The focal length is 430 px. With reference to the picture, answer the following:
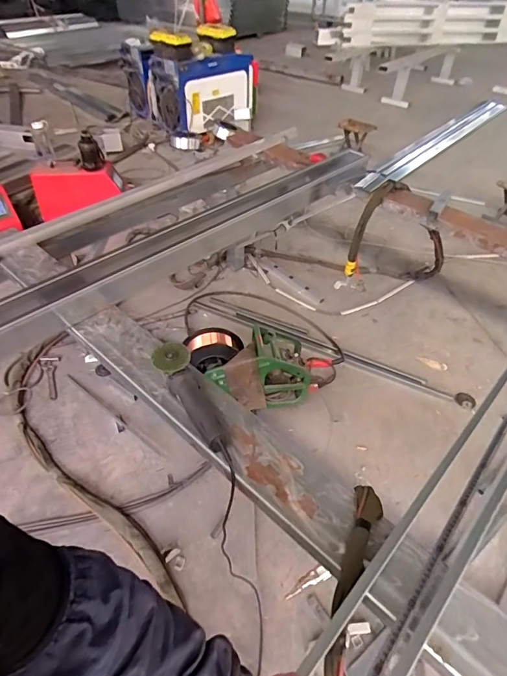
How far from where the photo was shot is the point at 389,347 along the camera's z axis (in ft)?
7.00

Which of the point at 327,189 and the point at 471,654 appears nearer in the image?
the point at 471,654

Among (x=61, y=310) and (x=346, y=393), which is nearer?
(x=61, y=310)

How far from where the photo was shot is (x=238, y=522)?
4.890 ft

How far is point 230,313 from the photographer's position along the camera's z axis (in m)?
2.23

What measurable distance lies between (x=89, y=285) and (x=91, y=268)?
0.499ft

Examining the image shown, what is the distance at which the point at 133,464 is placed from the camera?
1.63 m

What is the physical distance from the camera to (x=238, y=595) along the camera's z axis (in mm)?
1307

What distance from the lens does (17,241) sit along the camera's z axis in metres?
1.49

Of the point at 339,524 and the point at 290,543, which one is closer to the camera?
the point at 339,524

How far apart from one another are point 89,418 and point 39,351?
45.6 centimetres

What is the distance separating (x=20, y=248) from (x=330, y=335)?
140.0cm

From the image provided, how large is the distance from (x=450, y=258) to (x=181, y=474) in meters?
2.02

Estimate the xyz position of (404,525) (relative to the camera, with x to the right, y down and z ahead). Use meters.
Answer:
(0.269, 0.336, 0.773)

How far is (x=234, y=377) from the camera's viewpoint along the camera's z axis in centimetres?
161.9

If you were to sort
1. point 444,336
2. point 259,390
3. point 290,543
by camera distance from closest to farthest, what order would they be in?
1. point 290,543
2. point 259,390
3. point 444,336

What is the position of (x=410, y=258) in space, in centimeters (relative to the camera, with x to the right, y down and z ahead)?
(97.5, -49.3, 268.1)

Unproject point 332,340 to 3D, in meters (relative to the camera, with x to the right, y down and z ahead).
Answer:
(0.391, 0.011, 2.147)

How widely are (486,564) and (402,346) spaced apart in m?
1.00

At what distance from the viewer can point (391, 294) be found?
7.915 feet

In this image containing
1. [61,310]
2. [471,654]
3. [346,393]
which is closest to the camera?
[471,654]

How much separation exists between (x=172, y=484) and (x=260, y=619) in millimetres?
530

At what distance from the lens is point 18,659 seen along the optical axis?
0.33 metres
